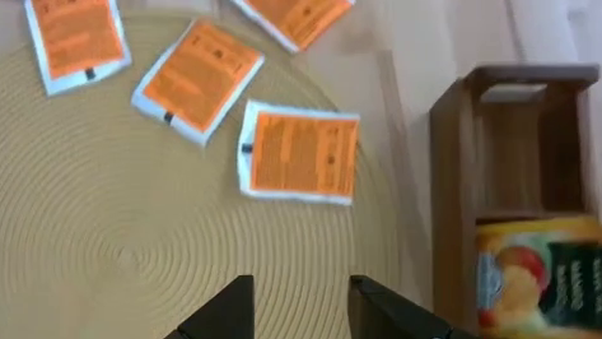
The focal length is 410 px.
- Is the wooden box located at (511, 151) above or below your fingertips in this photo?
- The wooden box located at (511, 151) appears above the fingertips in the photo.
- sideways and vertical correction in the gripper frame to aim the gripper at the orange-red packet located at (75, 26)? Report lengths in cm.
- The in-plane displacement from the gripper axis to the orange-red packet located at (75, 26) amounts to 15.6 cm to the left and 8.8 cm up.
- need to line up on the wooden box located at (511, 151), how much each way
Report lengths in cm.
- 15.4 cm to the right and 0.5 cm up, roughly.
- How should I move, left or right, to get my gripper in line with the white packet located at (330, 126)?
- Going by the photo, right.
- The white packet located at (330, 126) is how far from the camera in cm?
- It's about 28.8 cm away.
